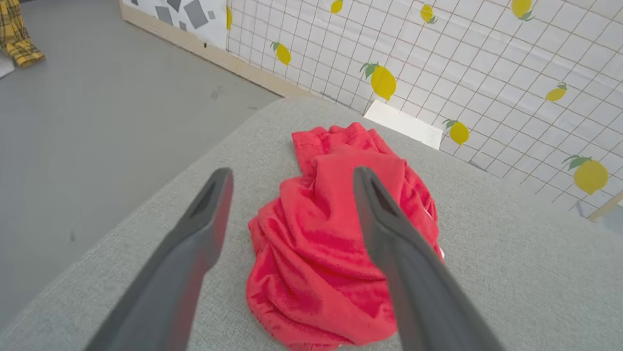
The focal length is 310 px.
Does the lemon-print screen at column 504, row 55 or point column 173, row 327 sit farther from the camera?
The lemon-print screen at column 504, row 55.
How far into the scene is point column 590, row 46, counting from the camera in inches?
26.6 inches.
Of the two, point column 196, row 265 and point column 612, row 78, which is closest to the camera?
Point column 196, row 265.
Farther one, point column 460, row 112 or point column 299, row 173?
Point column 460, row 112.
